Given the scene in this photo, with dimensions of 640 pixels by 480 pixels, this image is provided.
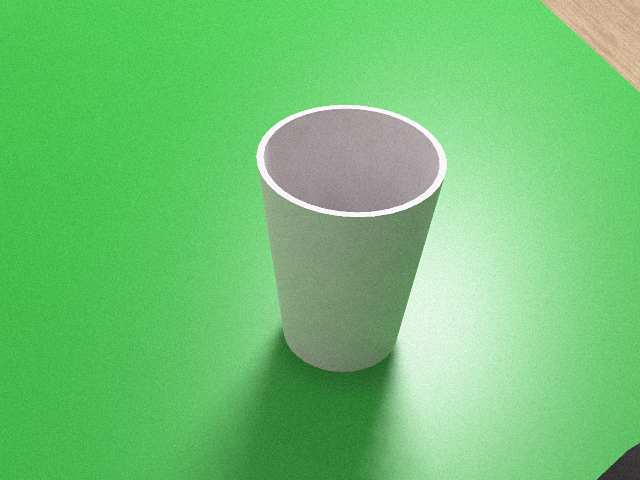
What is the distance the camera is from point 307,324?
1.477ft

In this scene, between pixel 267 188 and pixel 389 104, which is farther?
pixel 389 104

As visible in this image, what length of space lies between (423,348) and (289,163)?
0.376 ft

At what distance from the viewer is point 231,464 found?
16.79 inches

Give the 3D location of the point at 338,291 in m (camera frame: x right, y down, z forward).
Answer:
(0.008, 0.022, 0.425)

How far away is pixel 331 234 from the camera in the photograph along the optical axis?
0.400 meters

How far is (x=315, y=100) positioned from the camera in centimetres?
65.1

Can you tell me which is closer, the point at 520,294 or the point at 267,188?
the point at 267,188

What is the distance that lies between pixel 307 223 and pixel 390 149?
7.6 cm

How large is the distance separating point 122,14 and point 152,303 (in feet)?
1.029

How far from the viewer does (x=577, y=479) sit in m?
0.426

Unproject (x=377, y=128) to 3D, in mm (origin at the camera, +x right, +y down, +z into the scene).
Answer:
(27, -52, 454)

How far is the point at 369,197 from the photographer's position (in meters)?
0.475

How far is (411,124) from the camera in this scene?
0.442m

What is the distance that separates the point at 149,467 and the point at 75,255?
148 millimetres

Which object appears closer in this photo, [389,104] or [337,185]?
[337,185]

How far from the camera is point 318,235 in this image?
15.85 inches
